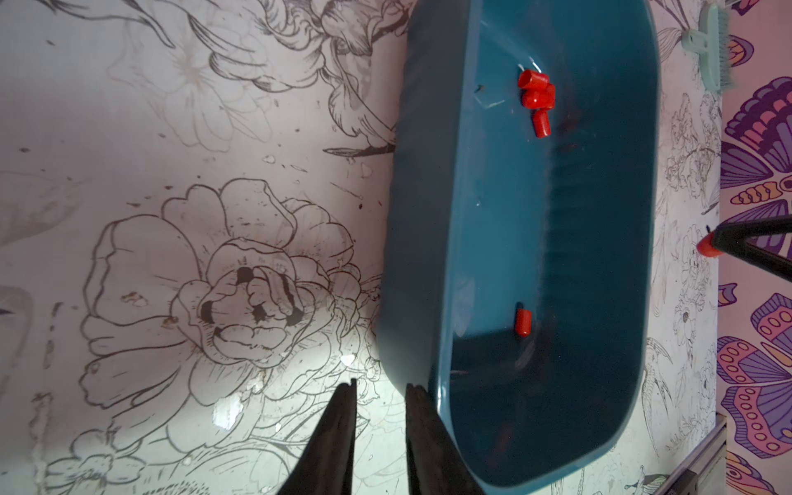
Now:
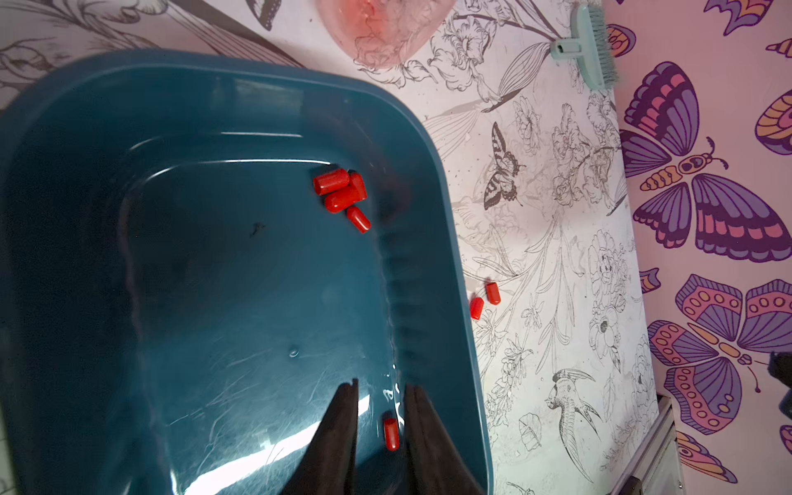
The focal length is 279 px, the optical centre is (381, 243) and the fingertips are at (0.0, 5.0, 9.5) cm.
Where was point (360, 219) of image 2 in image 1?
[543, 123]
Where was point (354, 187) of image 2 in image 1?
[549, 94]
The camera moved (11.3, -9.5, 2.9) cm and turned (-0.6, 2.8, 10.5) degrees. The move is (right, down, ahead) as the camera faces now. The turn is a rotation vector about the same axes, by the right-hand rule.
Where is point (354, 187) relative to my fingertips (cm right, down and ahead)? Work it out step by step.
Match in image 1: (549, 94)
Lens distortion: small
Corrected for the turn = (549, 94) rotated by (0.6, -2.8, -10.5) degrees = (503, 68)
Parallax in x = 503 − 354 = 149 px
Pixels from centre = 503 − 381 = 122 px
Depth = (focal length × move right − pixels from centre × move ahead) / parallax = (279 × 11.3 − 122 × 2.9) / 149 = (3152.7 − 353.8) / 149 = 2798.9 / 149 = 18.8 cm
Right of the camera ≈ -1.8 cm
Down from the camera ≈ -3.6 cm
From the fingertips = (right, down, depth) − fingertips = (-1.8, -3.6, 18.8) − (0.0, 5.0, 9.5) = (-1.8, -8.6, 9.3) cm
Would the fingertips close on that exact spot? no
